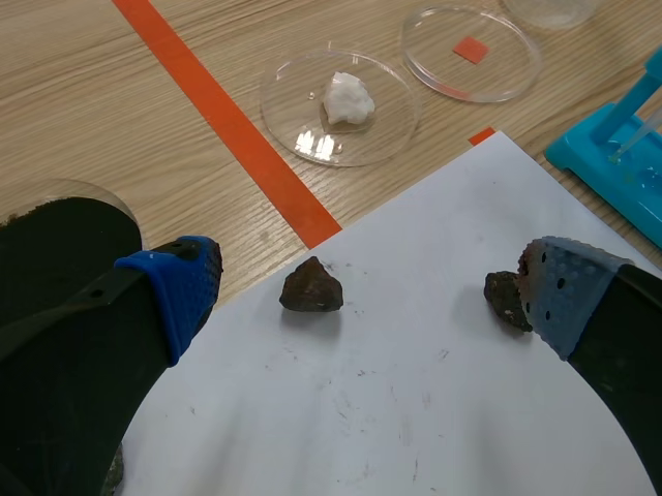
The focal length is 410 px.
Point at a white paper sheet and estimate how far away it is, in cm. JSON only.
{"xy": [400, 393], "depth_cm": 16.4}
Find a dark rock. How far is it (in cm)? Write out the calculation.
Location: (311, 289)
Edge pixels: (292, 273), (328, 312)
Size in pixels = √((328 - 292)² + (312 - 273)²) = 53 px
Physical size ≈ 2.2 cm
Distance = focal length × physical size / size in pixels = 410 × 2.2 / 53 = 17.0 cm
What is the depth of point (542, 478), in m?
0.155
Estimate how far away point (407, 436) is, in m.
0.157
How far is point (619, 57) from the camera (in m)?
0.278
